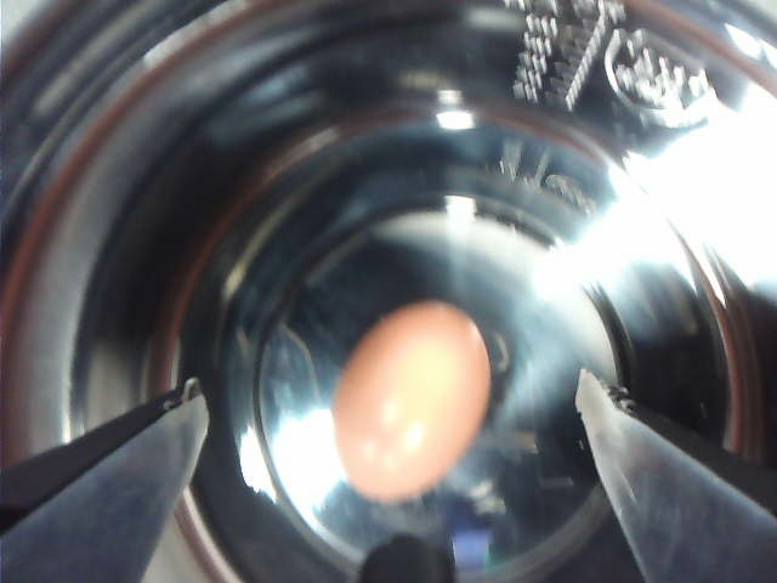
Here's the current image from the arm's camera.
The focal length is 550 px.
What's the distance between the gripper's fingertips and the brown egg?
0.4 inches
